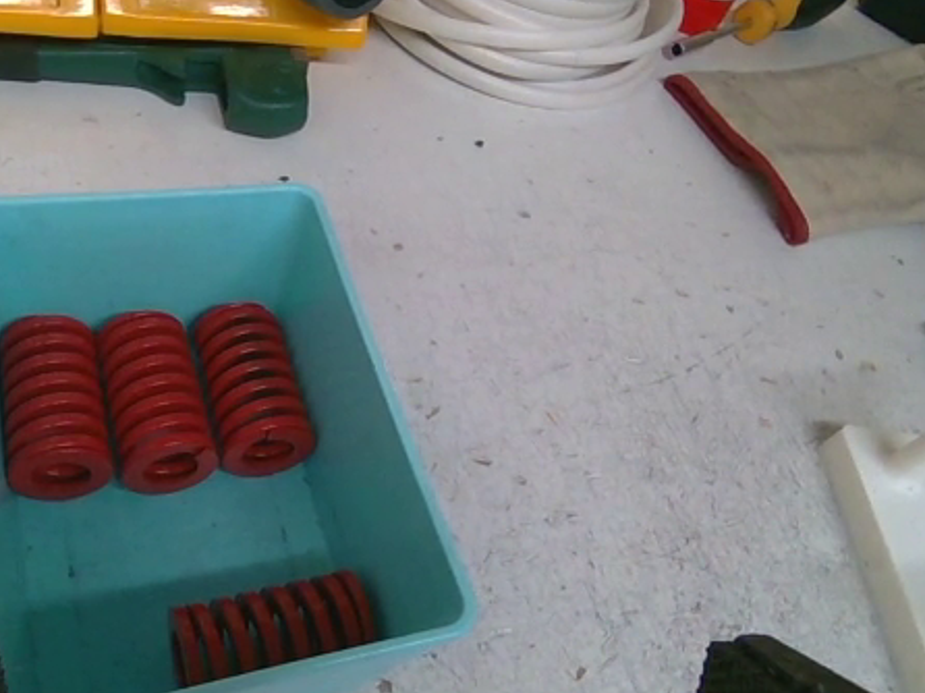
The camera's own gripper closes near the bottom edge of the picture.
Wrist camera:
Operator: In order to align with the teal bin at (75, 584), should the arm translate left or right? Tell me briefly.
Robot: It's left for the teal bin.
Operator: Measure how far the large red coil spring at (295, 621) is from the gripper's fingertips. Tell me briefly.
Robot: Roughly 127mm.
